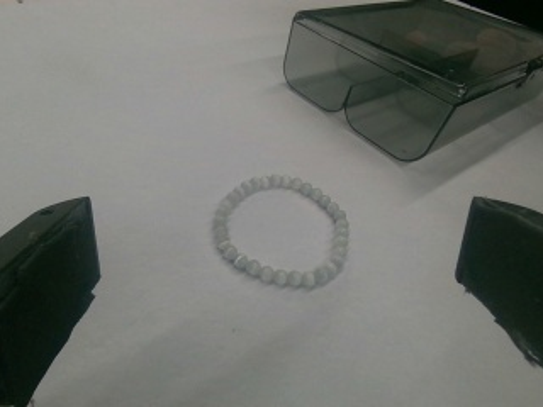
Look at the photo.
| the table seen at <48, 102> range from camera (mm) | 204 |
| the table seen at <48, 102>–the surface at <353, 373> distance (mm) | 212 |
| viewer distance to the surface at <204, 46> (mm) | 305 |
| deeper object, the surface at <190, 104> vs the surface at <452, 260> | surface at <190, 104> |
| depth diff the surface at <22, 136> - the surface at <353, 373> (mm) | 51 |
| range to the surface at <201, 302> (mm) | 135 |
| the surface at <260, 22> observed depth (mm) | 372 |
